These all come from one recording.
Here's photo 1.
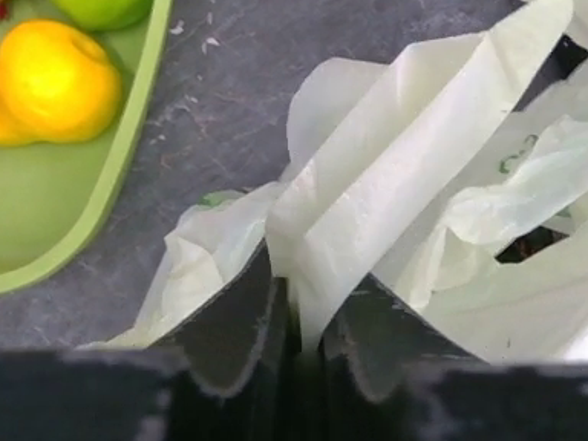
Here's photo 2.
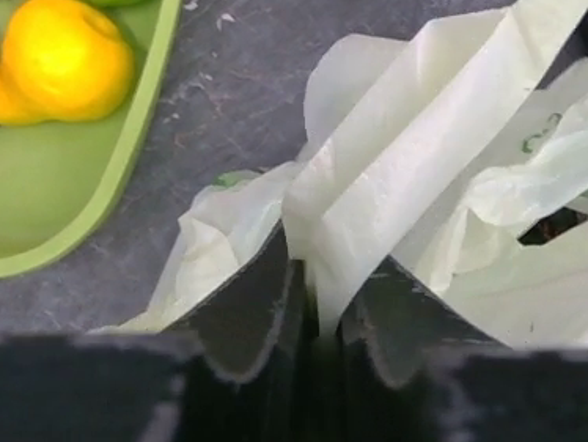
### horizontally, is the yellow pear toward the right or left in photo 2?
Left.

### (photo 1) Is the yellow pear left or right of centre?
Left.

